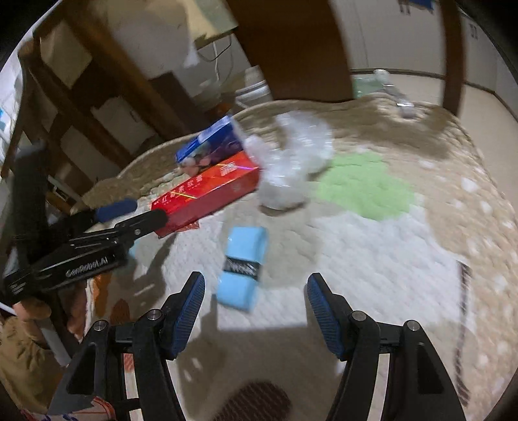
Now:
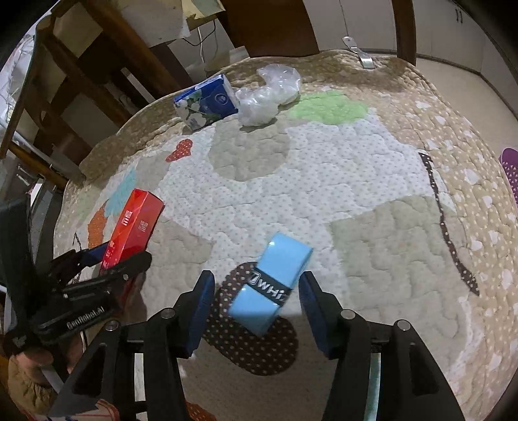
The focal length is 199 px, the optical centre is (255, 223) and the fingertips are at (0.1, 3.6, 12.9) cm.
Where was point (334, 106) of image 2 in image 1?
[373, 185]
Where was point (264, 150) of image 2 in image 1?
[287, 248]
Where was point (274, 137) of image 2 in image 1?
[300, 231]
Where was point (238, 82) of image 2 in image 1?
[256, 130]
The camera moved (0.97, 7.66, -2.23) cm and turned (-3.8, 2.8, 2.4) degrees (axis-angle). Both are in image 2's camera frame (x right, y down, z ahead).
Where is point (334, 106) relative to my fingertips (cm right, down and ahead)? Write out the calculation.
In image 1: (373, 185)
Lens distortion: too large to triangulate
Depth by eye ≈ 17.3 cm
Right of the camera ≈ 8.4 cm
Down from the camera ≈ -12.4 cm
Offset = (right, down, depth) - fingertips = (8.4, -12.4, 17.3) - (0.1, 3.6, 12.9) = (8.3, -16.0, 4.4) cm
Between the fingers? no
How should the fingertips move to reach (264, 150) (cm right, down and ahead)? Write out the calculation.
In image 1: (287, 248)
Lens distortion: small
With the camera's turn undone = (287, 248) rotated by (3.8, -2.8, -2.4) degrees = (278, 233)
Parallax in y = 233 - 150 = 83 px
Pixels from centre = 233 - 223 = 10 px
Depth = (focal length × move down - pixels from centre × move ahead) / parallax = (199 × 7.66 - 10 × (-2.23)) / 83 = (1524.34 - (-22.3)) / 83 = 1546.64 / 83 = 18.6 cm
Right of the camera ≈ 0.9 cm
Down from the camera ≈ -7.2 cm
Offset = (right, down, depth) - fingertips = (0.9, -7.2, 18.6) - (0.1, 3.6, 12.9) = (0.8, -10.8, 5.7) cm
Between the fingers? no
